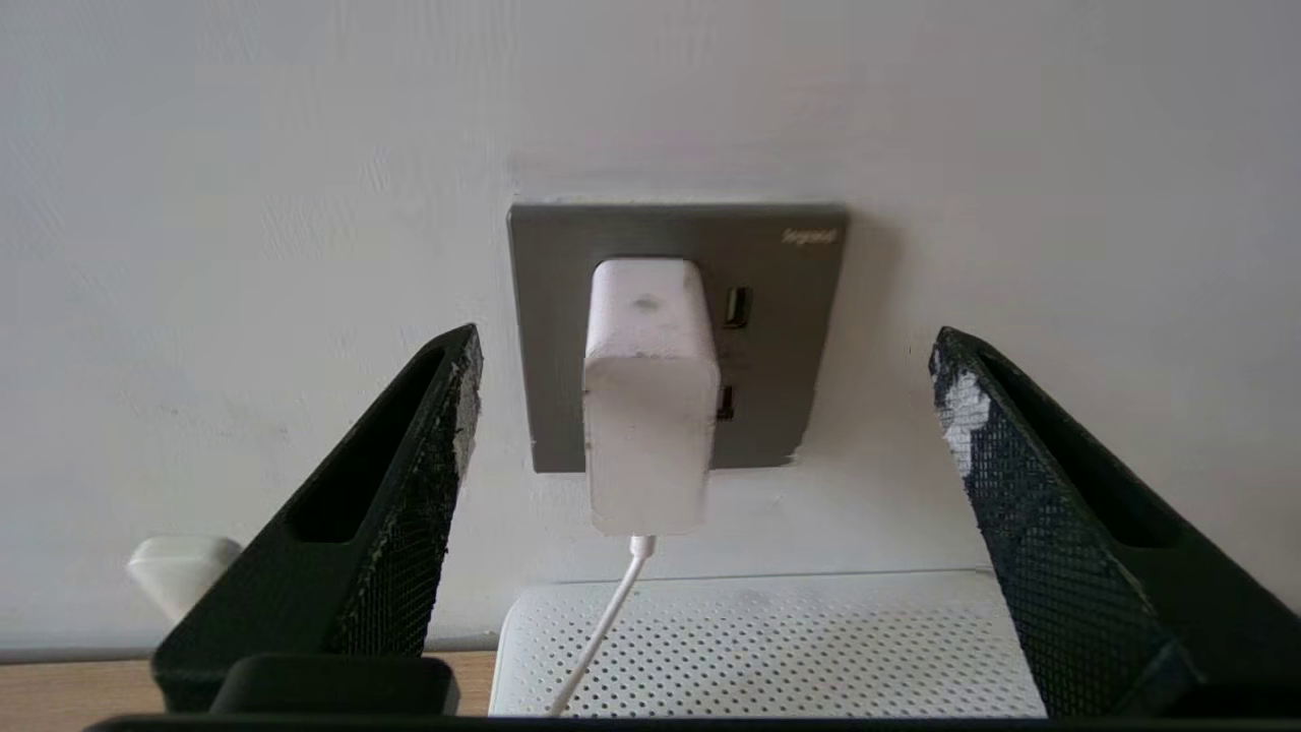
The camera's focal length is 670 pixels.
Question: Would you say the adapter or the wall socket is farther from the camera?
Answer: wall socket

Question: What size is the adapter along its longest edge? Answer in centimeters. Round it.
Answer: 7

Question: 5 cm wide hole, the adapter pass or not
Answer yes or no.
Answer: yes

